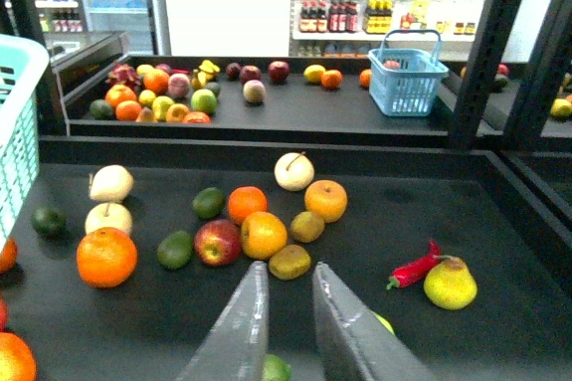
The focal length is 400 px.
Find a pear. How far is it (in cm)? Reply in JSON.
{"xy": [451, 285], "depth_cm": 58.8}
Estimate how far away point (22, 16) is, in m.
0.854
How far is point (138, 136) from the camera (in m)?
1.080
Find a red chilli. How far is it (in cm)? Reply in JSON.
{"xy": [415, 266], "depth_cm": 66.1}
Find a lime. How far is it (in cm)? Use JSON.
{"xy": [274, 378], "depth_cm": 47.3}
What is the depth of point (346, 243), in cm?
75.2
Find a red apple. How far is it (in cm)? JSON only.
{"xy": [216, 243], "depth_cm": 66.1}
